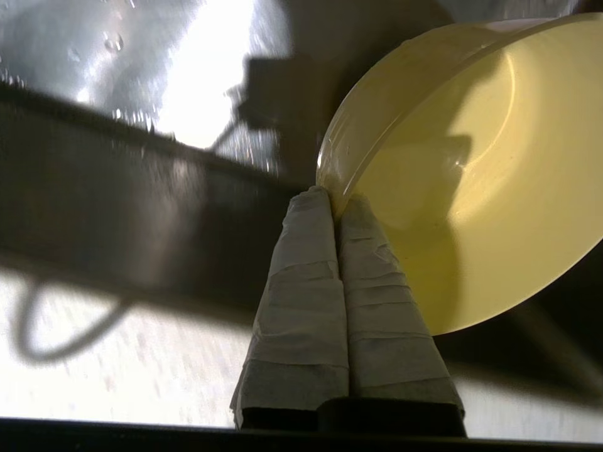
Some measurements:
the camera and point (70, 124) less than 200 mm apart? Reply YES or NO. NO
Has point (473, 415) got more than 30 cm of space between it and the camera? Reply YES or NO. NO
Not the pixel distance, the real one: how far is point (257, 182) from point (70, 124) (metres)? 0.149 m
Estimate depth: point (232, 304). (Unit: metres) 0.214 m
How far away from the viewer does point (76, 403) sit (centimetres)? 18.1 cm
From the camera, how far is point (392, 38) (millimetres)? 331 mm
